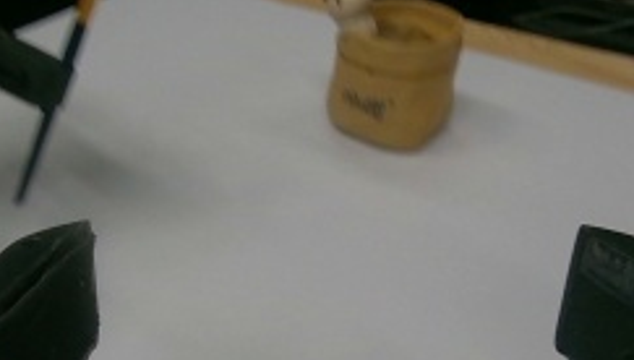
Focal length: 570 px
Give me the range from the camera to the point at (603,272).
3.3 inches
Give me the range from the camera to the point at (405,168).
14.8 inches
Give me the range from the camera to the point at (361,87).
14.6 inches
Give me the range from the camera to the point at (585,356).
3.5 inches
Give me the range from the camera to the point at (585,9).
80.1 inches
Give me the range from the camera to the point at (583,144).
15.3 inches
